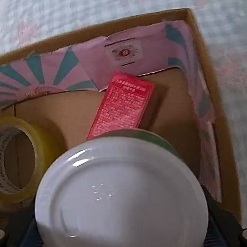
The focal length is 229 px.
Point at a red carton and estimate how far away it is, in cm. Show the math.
Position in the image: (123, 105)
Edge pixels: (101, 102), (141, 120)
Size in pixels = √((141 − 101)² + (120 − 102)²) = 44 px
True size ≈ 4.0 cm
Distance = focal length × true size ÷ size in pixels = 229 × 4.0 ÷ 44 = 20.8 cm
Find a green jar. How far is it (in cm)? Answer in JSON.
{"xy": [122, 218], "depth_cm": 8.2}
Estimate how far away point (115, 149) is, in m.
0.082
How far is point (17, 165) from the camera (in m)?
0.256
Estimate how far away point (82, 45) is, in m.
0.172
